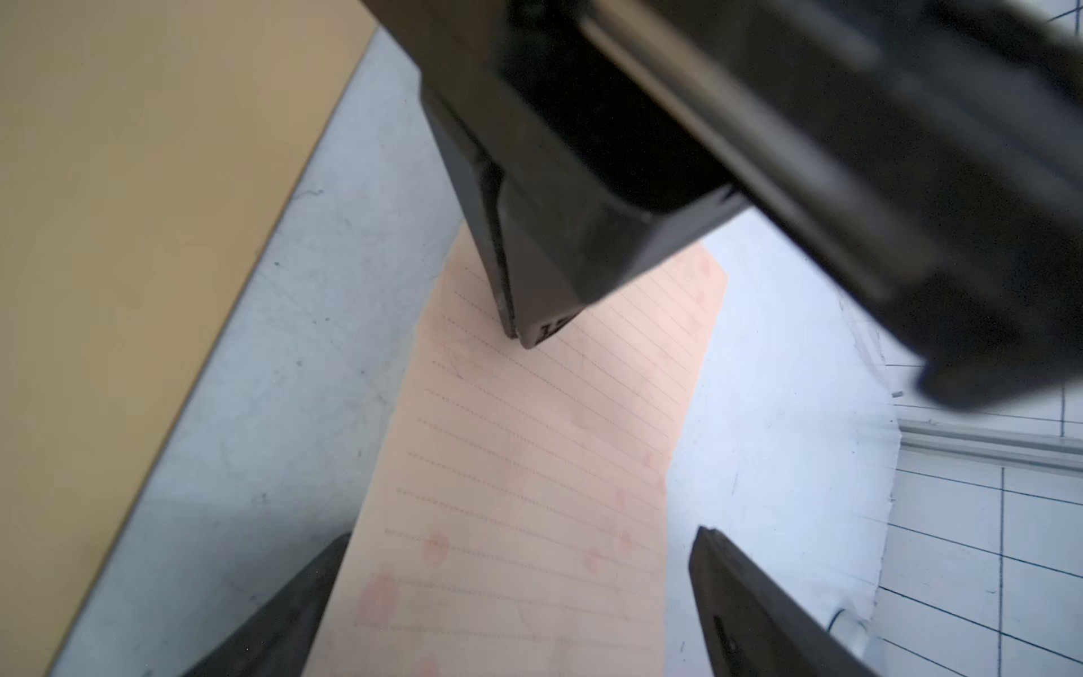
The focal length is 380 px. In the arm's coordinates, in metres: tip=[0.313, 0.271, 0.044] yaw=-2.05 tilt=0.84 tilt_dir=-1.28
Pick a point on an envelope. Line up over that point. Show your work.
Envelope: pixel (148, 235)
Where the gripper would land: (480, 522)
Gap right in the image ≈ -0.076 m
Gap up in the image ≈ 0.066 m
Image right, in the arm's axes = (cos(yaw), sin(yaw)) = (cos(-2.05), sin(-2.05)) = (-0.461, -0.887)
Image up, in the arm's axes = (-sin(yaw), cos(yaw)) = (0.887, -0.461)
Move = gap right × image right + gap up × image up = -0.076 × (-0.461, -0.887) + 0.066 × (0.887, -0.461) = (0.094, 0.037) m
New position = tip + move = (0.313, 0.271) + (0.094, 0.037) = (0.407, 0.308) m
Length of the move = √(0.094² + 0.037²) = 0.101 m
Lined up before moving (within 0.02 m)? 0.101 ≥ 0.02, so no
